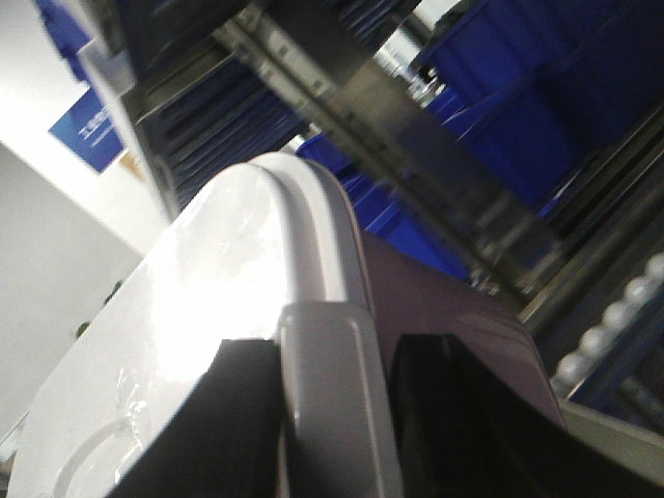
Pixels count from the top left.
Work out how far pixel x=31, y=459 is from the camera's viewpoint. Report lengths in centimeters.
Roughly 21.9 cm.
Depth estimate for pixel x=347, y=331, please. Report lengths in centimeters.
Roughly 9.8 cm.
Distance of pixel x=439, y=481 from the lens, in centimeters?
Roughly 6.8 cm.
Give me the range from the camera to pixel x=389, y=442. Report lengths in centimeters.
Roughly 8.6 cm.
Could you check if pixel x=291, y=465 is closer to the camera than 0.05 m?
No.
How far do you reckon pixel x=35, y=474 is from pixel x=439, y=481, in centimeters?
Roughly 20.4 cm.
